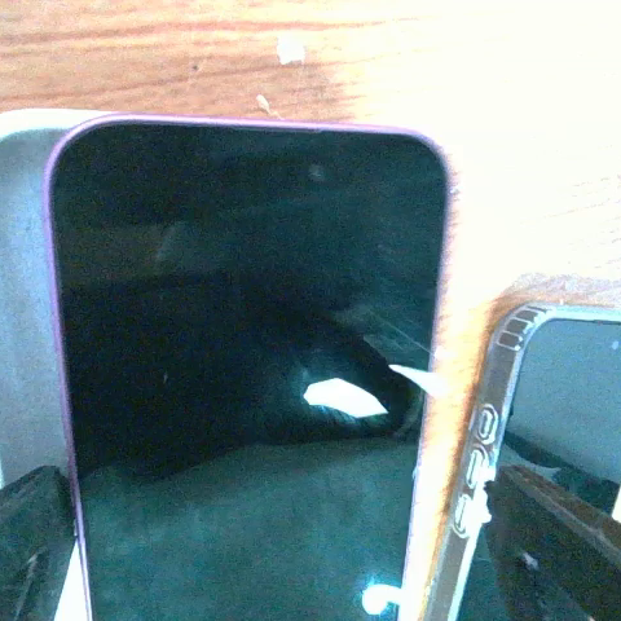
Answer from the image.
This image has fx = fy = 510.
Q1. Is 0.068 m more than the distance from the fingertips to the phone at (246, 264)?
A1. yep

